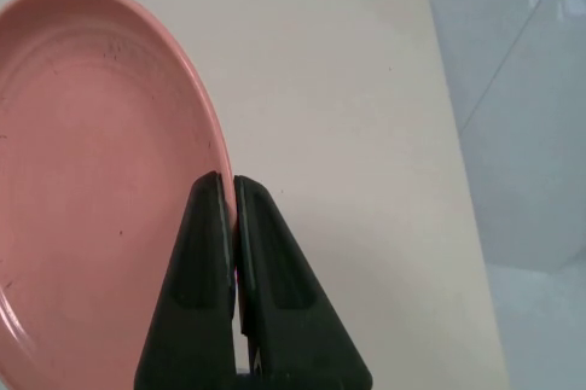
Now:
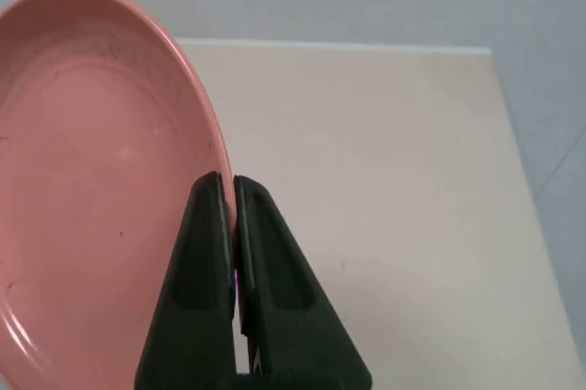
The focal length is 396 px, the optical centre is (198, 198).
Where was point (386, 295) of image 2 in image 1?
[316, 224]
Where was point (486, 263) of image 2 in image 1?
[409, 186]
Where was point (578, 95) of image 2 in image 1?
[503, 17]
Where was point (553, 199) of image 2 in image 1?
[482, 122]
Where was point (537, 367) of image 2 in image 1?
[446, 276]
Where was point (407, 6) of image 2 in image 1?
out of view
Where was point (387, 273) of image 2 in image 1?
[318, 203]
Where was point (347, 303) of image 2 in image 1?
hidden
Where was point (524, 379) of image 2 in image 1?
[435, 287]
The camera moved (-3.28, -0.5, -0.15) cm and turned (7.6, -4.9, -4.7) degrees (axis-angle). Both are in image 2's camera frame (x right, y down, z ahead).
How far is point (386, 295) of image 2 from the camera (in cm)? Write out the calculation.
Match in image 1: (316, 224)
Lens distortion: small
Without the rotation = (316, 224) rotated by (-7.6, 4.9, 4.7) degrees = (352, 291)
Disparity in x = 352 - 386 = -34 px
Pixels from centre = 352 - 198 = 154 px
Depth = (focal length * move right - pixels from centre * move ahead) / disparity = (396 * (-3.28) - 154 * (-0.15)) / (-34) = (-1298.88 - (-23.1)) / (-34) = -1275.78 / (-34) = 37.5 cm
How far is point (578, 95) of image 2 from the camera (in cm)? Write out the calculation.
Match in image 1: (503, 17)
Lens distortion: small
Without the rotation = (503, 17) rotated by (-7.6, 4.9, 4.7) degrees = (557, 94)
Disparity in x = 557 - 578 = -21 px
Pixels from centre = 557 - 198 = 359 px
Depth = (focal length * move right - pixels from centre * move ahead) / disparity = (396 * (-3.28) - 359 * (-0.15)) / (-21) = (-1298.88 - (-53.85)) / (-21) = -1245.03 / (-21) = 59.3 cm
